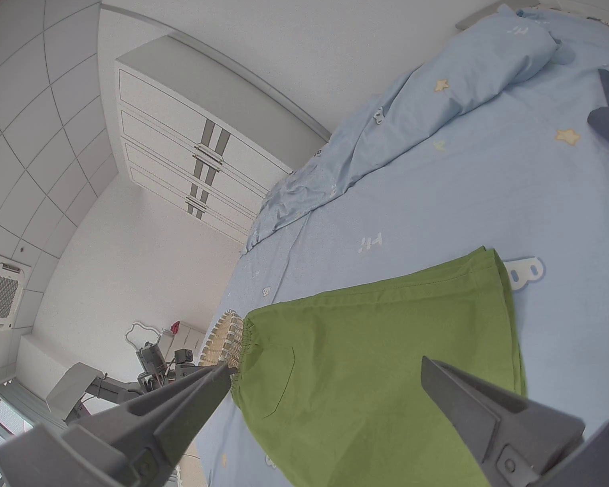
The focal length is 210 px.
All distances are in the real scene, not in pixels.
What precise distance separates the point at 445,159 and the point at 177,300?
3635 millimetres

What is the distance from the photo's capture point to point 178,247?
9.915 ft

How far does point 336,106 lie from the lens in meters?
1.349

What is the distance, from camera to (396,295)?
22.7 cm

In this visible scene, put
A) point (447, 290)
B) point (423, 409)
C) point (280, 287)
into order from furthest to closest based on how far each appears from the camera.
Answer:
point (280, 287) → point (447, 290) → point (423, 409)

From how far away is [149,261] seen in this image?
9.192 feet

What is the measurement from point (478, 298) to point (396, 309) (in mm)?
93

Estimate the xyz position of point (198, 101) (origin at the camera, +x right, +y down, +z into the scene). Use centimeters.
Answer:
(-66.1, -88.0, 108.0)

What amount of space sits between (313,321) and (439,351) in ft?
0.602

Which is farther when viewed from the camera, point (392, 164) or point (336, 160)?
point (336, 160)

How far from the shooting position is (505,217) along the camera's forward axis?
6.52 inches

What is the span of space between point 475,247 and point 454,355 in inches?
4.68

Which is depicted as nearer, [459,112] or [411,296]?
[411,296]

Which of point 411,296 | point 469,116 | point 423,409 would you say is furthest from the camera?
point 469,116

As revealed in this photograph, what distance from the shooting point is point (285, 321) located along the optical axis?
0.346 m

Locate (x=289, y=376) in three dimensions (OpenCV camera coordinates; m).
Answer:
(-0.026, 0.207, 0.286)

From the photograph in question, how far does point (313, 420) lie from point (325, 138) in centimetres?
175.3

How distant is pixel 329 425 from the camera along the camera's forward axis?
0.572ft

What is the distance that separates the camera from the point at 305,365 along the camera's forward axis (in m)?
0.271

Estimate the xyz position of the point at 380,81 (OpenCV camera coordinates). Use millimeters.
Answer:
(460, -1043, 1090)

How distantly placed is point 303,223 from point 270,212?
304mm

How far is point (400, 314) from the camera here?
0.698ft
